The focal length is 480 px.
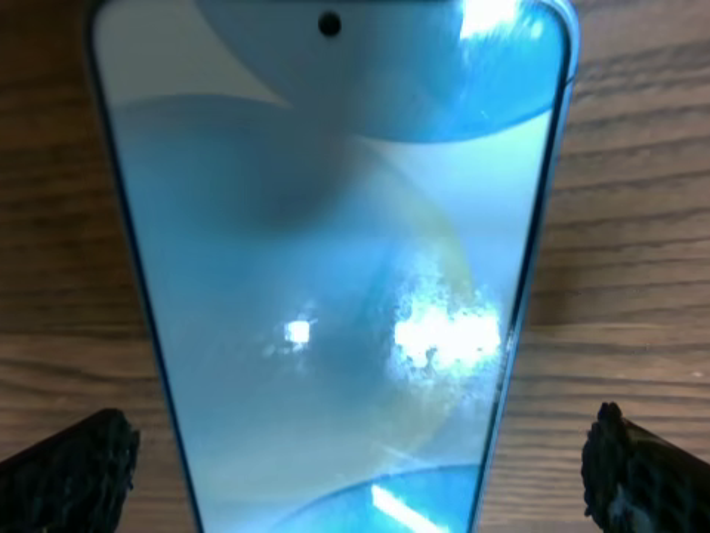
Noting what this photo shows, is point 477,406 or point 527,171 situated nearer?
point 527,171

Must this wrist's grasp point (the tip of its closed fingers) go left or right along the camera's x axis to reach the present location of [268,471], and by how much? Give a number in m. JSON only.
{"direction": "left", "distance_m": 0.023}

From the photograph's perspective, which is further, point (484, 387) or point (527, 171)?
point (484, 387)

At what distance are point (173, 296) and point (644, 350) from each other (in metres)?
0.11

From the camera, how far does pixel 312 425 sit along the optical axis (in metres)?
0.11

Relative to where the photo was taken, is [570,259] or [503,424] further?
[503,424]

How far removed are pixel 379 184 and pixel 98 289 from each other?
0.07 m

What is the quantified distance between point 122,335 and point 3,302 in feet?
0.08

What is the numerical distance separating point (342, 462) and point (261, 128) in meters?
0.08

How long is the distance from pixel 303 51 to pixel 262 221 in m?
0.03

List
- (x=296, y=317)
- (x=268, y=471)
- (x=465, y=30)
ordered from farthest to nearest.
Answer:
(x=268, y=471), (x=296, y=317), (x=465, y=30)

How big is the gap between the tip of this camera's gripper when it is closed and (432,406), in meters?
0.02

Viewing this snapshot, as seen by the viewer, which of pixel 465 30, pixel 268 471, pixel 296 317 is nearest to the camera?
pixel 465 30

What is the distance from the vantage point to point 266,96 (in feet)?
0.25

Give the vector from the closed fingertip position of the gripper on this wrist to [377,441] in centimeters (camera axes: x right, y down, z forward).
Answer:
(0.4, 0.7, 1.8)

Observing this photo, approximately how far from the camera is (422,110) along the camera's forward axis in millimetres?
76

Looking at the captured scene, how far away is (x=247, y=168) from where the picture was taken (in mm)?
81

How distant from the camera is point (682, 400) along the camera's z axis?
0.392 ft

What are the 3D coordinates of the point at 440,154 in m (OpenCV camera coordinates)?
(0.014, -0.019, 0.080)

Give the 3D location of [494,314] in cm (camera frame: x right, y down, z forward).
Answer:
(2.8, 1.0, 9.5)

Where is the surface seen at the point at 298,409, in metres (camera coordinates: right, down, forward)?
(-0.013, 0.032, 0.108)

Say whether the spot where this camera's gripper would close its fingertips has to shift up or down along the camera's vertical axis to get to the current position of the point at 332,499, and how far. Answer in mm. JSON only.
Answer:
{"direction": "down", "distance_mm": 26}

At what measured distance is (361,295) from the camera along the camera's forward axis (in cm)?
9.3

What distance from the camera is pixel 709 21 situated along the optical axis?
0.08 meters

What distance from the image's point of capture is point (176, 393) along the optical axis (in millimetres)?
106

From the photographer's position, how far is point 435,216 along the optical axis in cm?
8.5

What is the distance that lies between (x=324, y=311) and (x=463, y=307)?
28mm
